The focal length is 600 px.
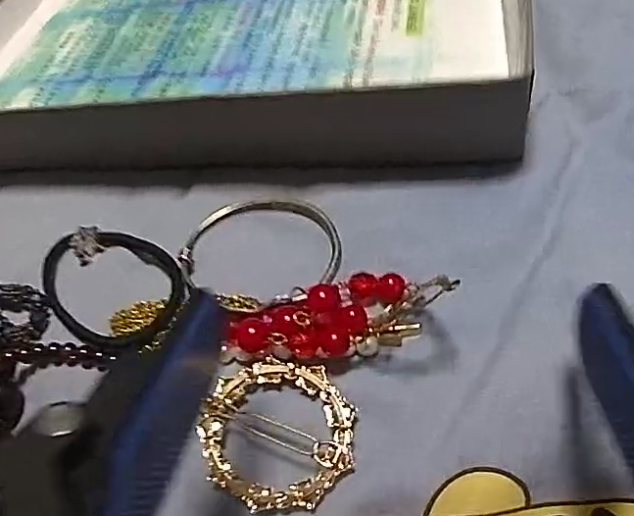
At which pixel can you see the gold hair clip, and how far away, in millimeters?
(278, 437), 150 millimeters

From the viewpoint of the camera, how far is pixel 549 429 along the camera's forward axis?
0.441 feet

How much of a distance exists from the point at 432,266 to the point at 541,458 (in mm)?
64

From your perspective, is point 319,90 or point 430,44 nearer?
point 319,90

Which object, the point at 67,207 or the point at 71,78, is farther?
the point at 71,78

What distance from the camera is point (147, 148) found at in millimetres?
208

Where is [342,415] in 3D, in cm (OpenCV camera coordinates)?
(0.5, 3.9, 14.6)

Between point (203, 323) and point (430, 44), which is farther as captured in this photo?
point (430, 44)

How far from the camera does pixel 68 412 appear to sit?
3.20 inches

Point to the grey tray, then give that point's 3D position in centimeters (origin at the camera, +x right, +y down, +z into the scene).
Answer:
[227, 132], at (-3.0, -4.0, 19.3)

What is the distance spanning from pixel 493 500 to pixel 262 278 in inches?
3.60

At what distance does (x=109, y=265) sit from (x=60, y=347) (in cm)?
3.5

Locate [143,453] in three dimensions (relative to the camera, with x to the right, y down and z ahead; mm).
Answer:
(-25, 29, 82)

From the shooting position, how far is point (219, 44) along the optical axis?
26.2cm

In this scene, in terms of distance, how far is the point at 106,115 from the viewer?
197 mm

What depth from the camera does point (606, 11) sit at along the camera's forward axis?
0.720 ft

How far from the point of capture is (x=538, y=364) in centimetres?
14.5

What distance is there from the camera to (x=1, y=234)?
22.0cm

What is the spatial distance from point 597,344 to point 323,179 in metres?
0.116
